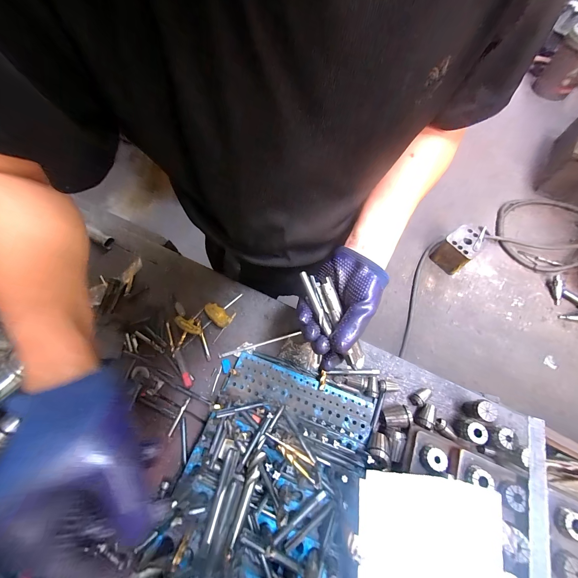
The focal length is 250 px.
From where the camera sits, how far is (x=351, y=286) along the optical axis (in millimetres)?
313

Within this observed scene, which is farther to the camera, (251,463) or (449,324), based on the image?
(449,324)

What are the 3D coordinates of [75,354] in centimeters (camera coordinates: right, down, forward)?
(-15.8, 4.9, 18.8)

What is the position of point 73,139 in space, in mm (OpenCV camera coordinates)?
(-181, -126, 214)

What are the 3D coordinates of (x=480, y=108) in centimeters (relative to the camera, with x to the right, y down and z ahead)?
(21.7, -20.4, 28.8)

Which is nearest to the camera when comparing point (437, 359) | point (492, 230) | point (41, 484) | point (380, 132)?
point (41, 484)

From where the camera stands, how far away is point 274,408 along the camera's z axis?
0.39 metres

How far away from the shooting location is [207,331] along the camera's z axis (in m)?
0.47

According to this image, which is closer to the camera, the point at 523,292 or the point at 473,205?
the point at 523,292

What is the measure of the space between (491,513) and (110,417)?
0.40 meters

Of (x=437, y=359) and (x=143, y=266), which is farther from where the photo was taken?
(x=437, y=359)

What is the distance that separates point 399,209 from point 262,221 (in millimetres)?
184

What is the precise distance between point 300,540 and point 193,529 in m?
0.13

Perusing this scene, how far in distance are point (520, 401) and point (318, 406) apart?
44.92 inches

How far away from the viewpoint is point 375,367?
17.26 inches

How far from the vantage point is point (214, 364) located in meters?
0.45

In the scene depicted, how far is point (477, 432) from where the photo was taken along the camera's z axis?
36.9cm

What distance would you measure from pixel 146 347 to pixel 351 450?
375 millimetres

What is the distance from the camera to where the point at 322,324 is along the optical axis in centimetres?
30.9

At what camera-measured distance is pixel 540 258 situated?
1448 millimetres

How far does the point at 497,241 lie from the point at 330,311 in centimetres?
165.3

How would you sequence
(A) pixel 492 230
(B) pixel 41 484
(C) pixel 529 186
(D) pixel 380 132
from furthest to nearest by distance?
(C) pixel 529 186
(A) pixel 492 230
(D) pixel 380 132
(B) pixel 41 484

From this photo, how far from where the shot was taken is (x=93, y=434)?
6.39 inches
